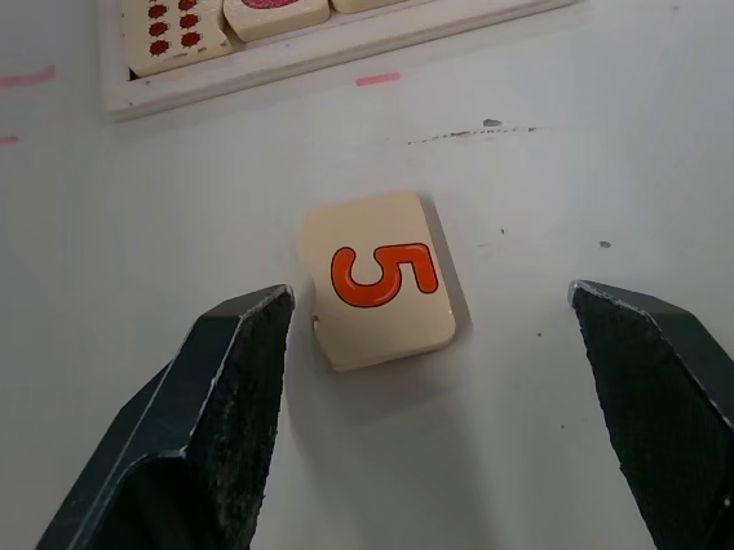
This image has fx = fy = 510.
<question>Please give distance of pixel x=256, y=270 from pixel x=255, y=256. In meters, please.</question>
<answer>0.004 meters.</answer>
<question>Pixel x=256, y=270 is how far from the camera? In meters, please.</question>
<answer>0.113 meters.</answer>
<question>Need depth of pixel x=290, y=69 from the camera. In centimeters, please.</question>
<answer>13.3 centimeters.</answer>
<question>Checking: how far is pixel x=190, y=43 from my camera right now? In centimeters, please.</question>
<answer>13.6 centimeters.</answer>
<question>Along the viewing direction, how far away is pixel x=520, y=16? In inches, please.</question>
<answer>5.2 inches.</answer>
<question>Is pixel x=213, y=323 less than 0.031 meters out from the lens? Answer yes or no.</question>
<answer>No.</answer>
